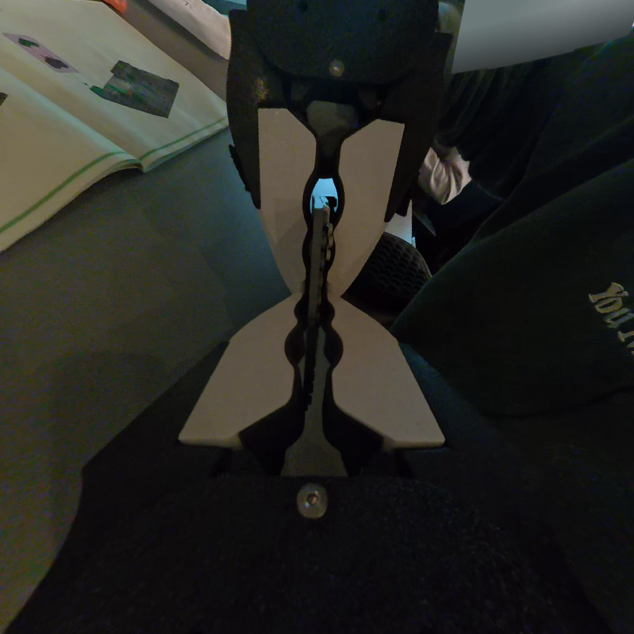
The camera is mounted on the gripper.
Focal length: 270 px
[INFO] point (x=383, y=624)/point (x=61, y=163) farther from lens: point (x=61, y=163)
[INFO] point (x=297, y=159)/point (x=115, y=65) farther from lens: point (x=115, y=65)
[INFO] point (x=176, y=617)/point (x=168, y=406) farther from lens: point (x=168, y=406)
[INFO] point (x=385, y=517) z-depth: 5 cm
